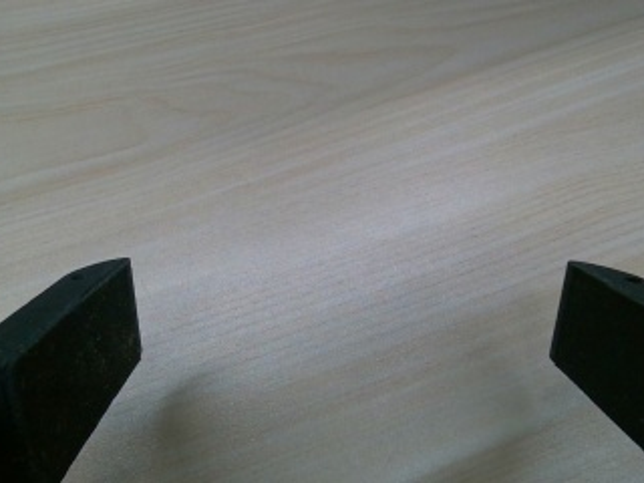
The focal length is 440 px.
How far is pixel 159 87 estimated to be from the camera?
8.78 inches

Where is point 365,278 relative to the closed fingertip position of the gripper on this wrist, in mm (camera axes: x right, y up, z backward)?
(12, -7, -56)

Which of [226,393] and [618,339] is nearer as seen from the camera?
[618,339]

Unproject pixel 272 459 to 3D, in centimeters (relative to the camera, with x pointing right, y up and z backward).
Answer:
(-1.6, -6.8, -13.6)

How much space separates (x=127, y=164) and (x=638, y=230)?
0.730 ft

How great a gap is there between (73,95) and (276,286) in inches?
6.01

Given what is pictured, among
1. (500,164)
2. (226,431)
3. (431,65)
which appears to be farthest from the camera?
(431,65)

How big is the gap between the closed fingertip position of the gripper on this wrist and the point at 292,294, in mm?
55

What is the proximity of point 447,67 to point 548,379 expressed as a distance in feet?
0.54

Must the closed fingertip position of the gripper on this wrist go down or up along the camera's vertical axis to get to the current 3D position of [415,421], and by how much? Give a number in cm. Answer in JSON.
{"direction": "down", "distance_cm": 5.1}

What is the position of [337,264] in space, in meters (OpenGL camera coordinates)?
(0.006, -0.009, -0.173)

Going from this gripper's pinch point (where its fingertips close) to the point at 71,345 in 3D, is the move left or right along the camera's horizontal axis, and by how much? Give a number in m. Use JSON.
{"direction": "left", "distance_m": 0.047}

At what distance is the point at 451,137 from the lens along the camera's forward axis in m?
0.21

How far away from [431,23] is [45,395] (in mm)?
264

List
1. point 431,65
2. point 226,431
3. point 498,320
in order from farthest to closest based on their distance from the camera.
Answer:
point 431,65
point 498,320
point 226,431

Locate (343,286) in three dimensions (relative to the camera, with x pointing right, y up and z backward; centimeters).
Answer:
(0.8, -1.7, -16.8)

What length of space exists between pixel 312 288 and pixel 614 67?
0.21m

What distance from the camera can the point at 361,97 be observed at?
0.22 meters

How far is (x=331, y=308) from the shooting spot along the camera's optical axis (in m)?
0.16

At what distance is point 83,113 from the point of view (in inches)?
8.33

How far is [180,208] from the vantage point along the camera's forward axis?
0.18 m

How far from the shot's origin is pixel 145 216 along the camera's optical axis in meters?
0.18

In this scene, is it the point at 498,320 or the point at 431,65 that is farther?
the point at 431,65

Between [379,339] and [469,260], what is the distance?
5.0 centimetres

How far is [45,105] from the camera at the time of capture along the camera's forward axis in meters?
0.21

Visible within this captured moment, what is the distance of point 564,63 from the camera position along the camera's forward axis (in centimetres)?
24.0

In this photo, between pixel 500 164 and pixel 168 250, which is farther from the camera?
pixel 500 164
